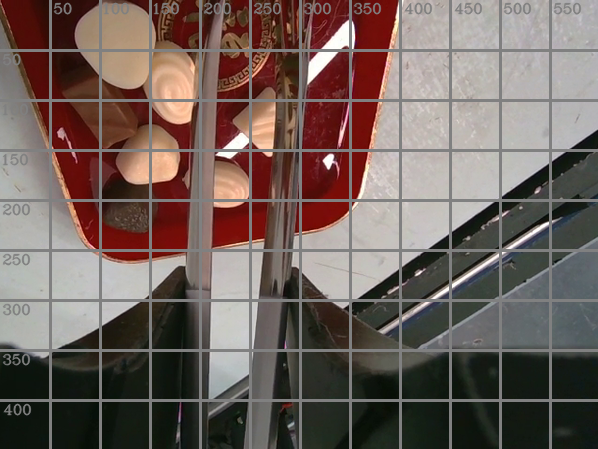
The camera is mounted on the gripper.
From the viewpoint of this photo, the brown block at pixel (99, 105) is 7.1 in away.
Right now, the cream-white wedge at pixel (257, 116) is 3.7 in from the gripper tips.
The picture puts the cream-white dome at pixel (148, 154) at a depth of 8.0 in.
